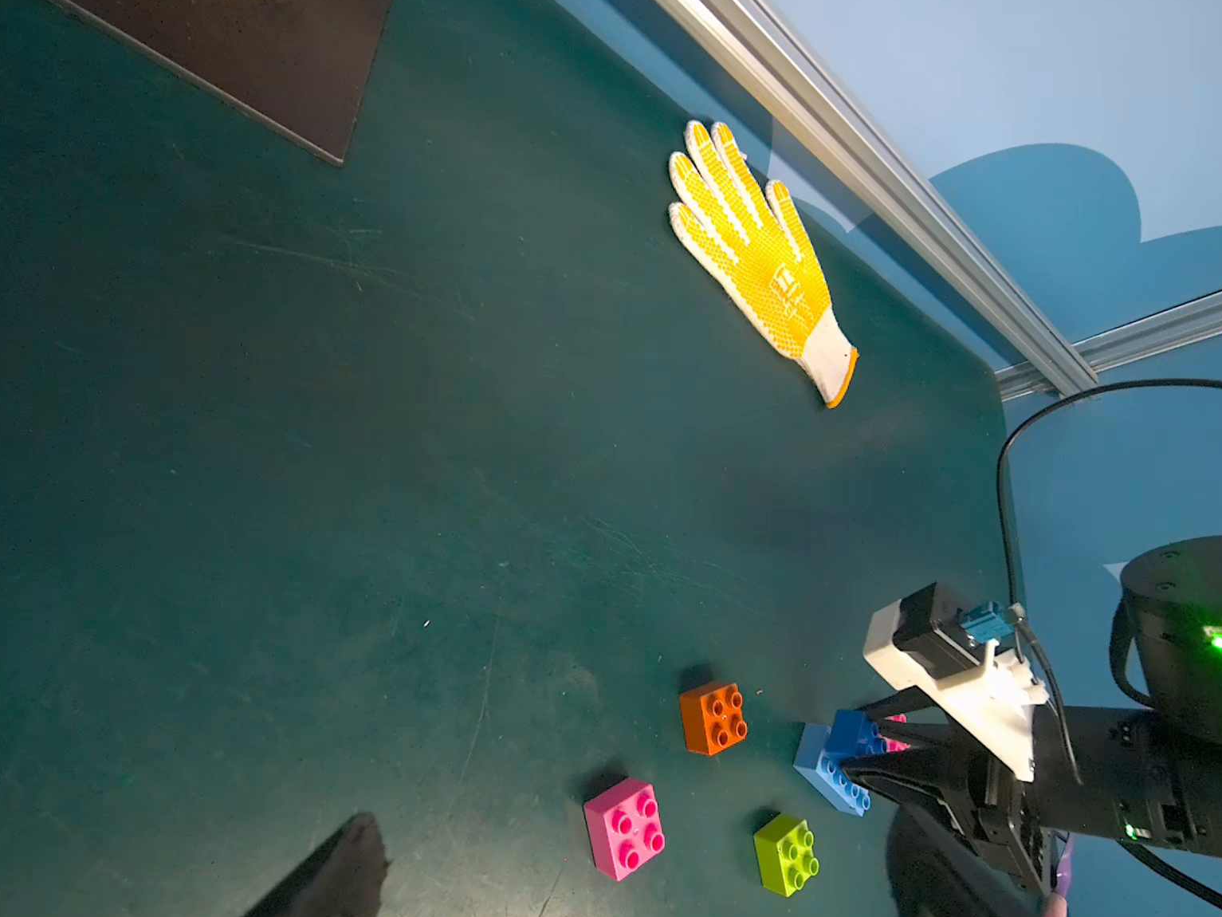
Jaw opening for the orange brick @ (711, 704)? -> around 3.6 centimetres
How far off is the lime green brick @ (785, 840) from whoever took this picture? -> around 33.0 centimetres
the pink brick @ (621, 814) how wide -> around 3.5 centimetres
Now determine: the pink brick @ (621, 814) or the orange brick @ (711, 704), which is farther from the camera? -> the orange brick
